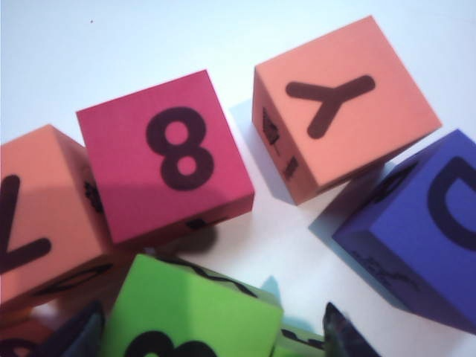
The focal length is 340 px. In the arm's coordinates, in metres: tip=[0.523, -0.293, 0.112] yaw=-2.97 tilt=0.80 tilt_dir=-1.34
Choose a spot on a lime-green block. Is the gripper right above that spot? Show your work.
Lime-green block: pixel (195, 313)
Spot straight below the gripper: (216, 311)
Error right in the image ≈ -0.007 m
Error up in the image ≈ -0.001 m
Image right, in the arm's axes = (cos(yaw), sin(yaw)) = (cos(-2.97), sin(-2.97)) = (-0.985, -0.171)
Image up, in the arm's axes = (-sin(yaw), cos(yaw)) = (0.171, -0.985)
Move = error right × image right + error up × image up = -0.007 × (-0.985, -0.171) + (-0.001) × (0.171, -0.985) = (0.007, 0.002) m
Target = tip + move = (0.523, -0.293) + (0.007, 0.002) = (0.530, -0.291) m
Length of the move = √(0.007² + 0.002²) = 0.007 m
Lined up (within 0.02 m)? 0.007 < 0.02, so yes
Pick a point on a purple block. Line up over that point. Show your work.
Purple block: pixel (416, 224)
Spot straight below the gripper: (216, 311)
Error right in the image ≈ 0.064 m
Error up in the image ≈ 0.030 m
Image right, in the arm's axes = (cos(yaw), sin(yaw)) = (cos(-2.97), sin(-2.97)) = (-0.985, -0.171)
Image up, in the arm's axes = (-sin(yaw), cos(yaw)) = (0.171, -0.985)
Move = error right × image right + error up × image up = 0.064 × (-0.985, -0.171) + 0.030 × (0.171, -0.985) = (-0.058, -0.040) m
Target = tip + move = (0.523, -0.293) + (-0.058, -0.040) = (0.465, -0.333) m
Length of the move = √((-0.058)² + (-0.040)²) = 0.070 m
Lined up before the move (within 0.02 m)? 0.070 ≥ 0.02, so no
